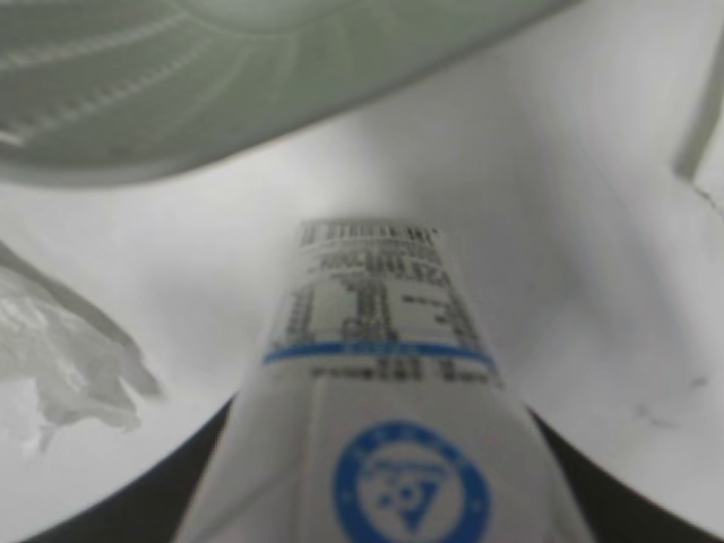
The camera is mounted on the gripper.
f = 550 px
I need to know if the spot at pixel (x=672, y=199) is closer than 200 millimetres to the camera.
Yes.

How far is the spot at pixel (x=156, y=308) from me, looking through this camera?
16.1 centimetres.

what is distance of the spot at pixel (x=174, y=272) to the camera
15.7 centimetres.

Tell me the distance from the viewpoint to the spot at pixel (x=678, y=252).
16.0 centimetres.

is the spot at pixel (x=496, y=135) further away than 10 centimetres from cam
Yes.

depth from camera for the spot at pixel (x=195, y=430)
17.5 centimetres.

